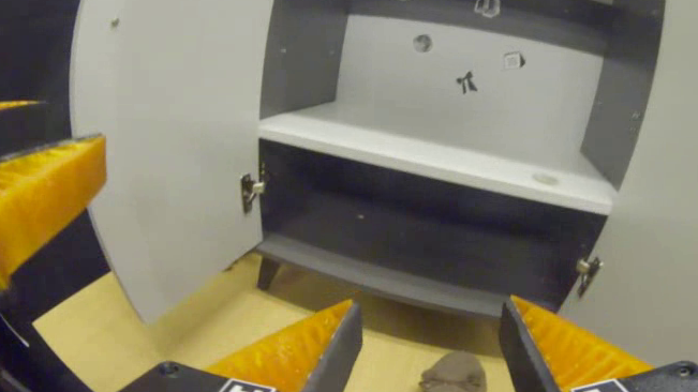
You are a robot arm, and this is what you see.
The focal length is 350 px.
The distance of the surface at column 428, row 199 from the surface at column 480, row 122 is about 196 millimeters.
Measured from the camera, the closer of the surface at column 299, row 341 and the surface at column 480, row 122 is the surface at column 299, row 341.
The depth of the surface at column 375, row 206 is 652 millimeters.
